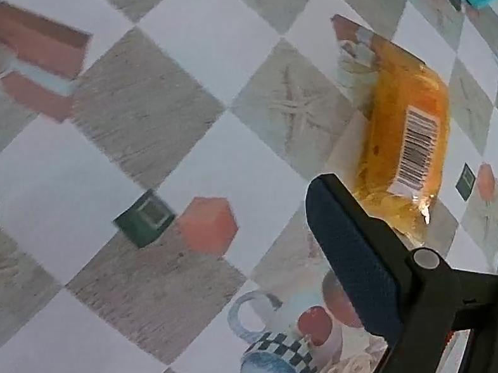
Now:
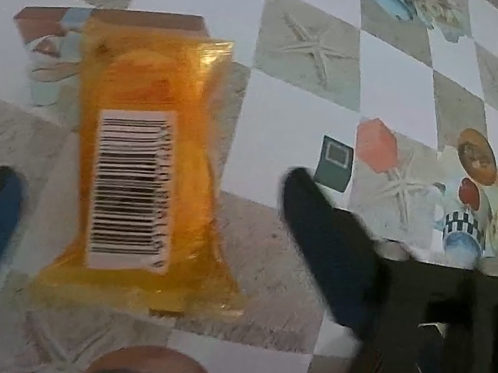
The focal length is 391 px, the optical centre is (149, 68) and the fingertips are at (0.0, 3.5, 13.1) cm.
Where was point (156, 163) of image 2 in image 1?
[430, 142]
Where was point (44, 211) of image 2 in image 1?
[336, 154]
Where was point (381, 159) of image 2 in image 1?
[486, 191]
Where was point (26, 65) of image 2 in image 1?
[337, 55]
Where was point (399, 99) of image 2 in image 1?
out of view
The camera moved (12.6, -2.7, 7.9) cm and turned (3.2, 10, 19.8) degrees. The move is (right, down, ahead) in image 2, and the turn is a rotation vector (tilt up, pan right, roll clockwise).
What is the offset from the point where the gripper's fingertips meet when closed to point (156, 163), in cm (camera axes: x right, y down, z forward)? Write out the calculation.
Same point in image 1: (430, 142)
Lens distortion: too large to triangulate
Depth ≈ 11.3 cm
Right of the camera = (x - centre x) · depth / focal length = (156 - 149) · 11.3 / 391 = 0.2 cm
Down from the camera = (y - centre y) · depth / focal length = (163 - 68) · 11.3 / 391 = 2.7 cm
From the fingertips = (right, down, depth) - fingertips = (0.2, 2.7, 11.3) - (0.0, 3.5, 13.1) = (0.2, -0.8, -1.8) cm
Is that point where the fingertips would close? maybe
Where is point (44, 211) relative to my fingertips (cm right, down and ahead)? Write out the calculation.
Same point in image 1: (336, 154)
Lens distortion: too large to triangulate
Depth ≈ 13.9 cm
Right of the camera ≈ -4.0 cm
Down from the camera ≈ 5.5 cm
From the fingertips = (right, down, depth) - fingertips = (-4.0, 5.5, 13.9) - (0.0, 3.5, 13.1) = (-4.0, 2.0, 0.8) cm
Is that point where the fingertips would close? no
